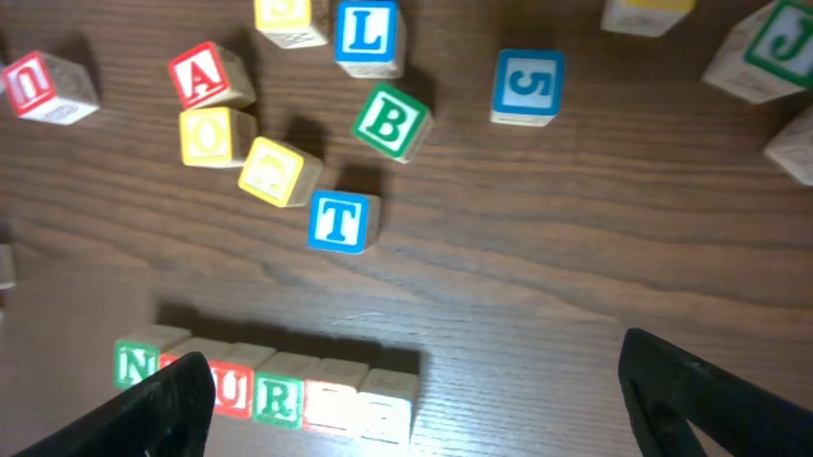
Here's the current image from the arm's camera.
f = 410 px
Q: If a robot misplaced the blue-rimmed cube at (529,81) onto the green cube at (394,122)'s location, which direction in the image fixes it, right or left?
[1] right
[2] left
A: 1
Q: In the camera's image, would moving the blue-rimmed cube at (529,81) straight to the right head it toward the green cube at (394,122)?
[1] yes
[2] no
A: 2
